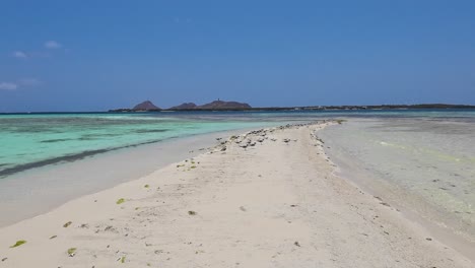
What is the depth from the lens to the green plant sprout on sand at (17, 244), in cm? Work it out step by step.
Edge pixels: (10, 247), (26, 240)
True size across the view ≈ 19.5 cm
Size in the image = sqrt((26 - 10)^2 + (247 - 240)^2) = 17 px
Focal length ≈ 390 px
Depth = focal length * true size / size in the image = 390 * 19.5 / 17 = 447.4 cm
